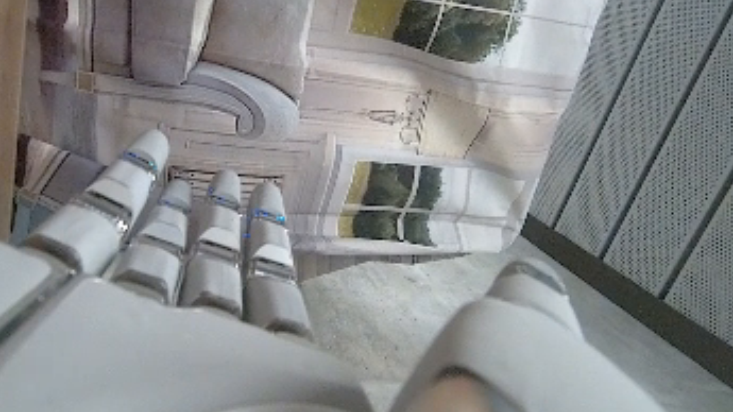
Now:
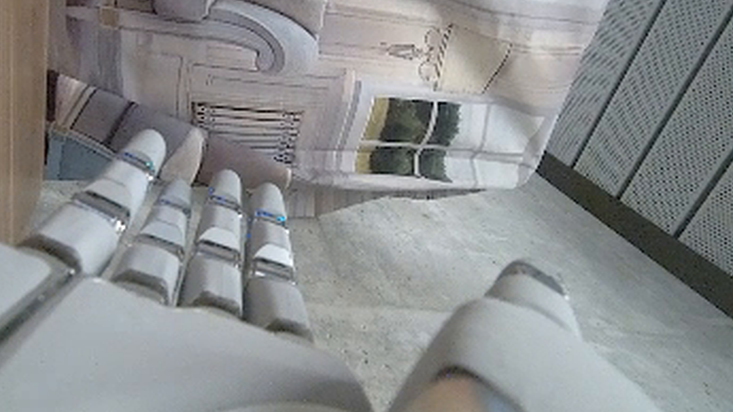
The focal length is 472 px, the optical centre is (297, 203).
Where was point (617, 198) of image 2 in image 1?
[600, 259]
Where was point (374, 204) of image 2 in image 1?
[359, 269]
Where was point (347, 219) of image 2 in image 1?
[331, 285]
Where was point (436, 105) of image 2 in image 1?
[418, 168]
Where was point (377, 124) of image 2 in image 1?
[359, 187]
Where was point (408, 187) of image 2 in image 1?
[393, 252]
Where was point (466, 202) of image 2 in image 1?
[451, 266]
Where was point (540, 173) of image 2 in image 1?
[524, 235]
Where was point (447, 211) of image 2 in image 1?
[432, 274]
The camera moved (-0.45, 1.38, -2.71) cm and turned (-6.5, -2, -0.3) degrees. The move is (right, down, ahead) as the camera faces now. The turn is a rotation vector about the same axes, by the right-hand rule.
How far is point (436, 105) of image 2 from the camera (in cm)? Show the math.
Match in image 1: (418, 168)
Lens distortion: small, but non-square pixels can throw off triangulation
Depth by eye ≈ 88.4 cm
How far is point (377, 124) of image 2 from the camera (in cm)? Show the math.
Match in image 1: (359, 187)
Lens distortion: small
Corrected for the turn = (359, 187) rotated by (6.5, 2, 0.3) degrees = (377, 133)
Parallax in y = 133 - 124 = 9 px, too small to triangulate
Depth by eye ≈ 86.6 cm
